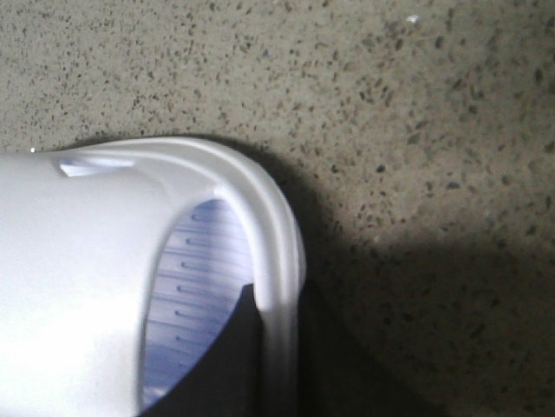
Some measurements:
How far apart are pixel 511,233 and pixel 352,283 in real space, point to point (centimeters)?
About 4.4 centimeters
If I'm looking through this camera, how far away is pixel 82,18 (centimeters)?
About 19.5 centimeters
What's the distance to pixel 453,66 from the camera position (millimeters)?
About 111 millimeters
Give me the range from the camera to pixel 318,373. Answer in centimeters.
About 7.2 centimeters
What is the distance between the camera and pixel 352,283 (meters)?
About 0.125 meters
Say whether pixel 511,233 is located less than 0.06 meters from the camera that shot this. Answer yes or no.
No
